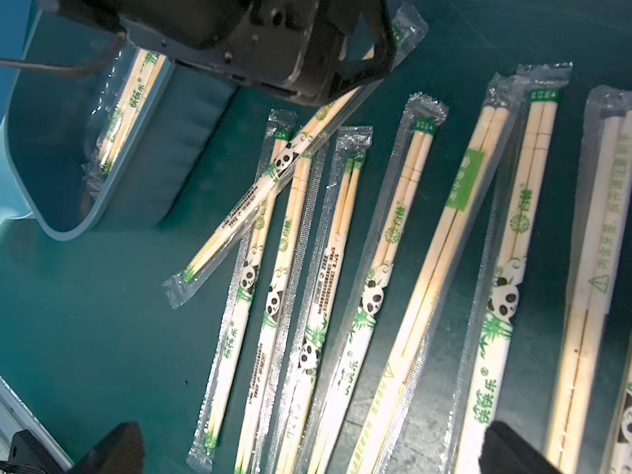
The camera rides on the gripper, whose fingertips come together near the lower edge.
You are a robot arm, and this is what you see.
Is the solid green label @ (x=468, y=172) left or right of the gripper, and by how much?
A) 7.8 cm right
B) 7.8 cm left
A
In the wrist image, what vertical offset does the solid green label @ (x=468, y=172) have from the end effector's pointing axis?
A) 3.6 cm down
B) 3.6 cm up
B
